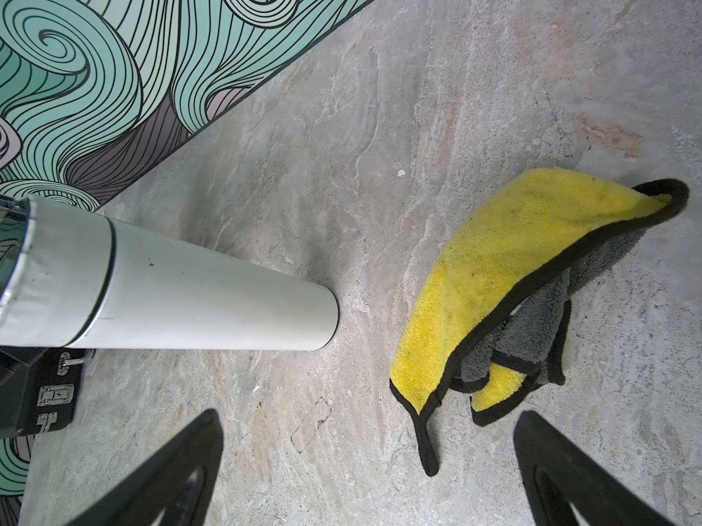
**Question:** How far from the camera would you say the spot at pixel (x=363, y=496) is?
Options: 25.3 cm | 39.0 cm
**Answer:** 25.3 cm

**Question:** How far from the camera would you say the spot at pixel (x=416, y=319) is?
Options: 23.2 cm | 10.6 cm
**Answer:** 23.2 cm

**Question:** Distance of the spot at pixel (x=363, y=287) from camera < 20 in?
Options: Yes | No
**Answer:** Yes

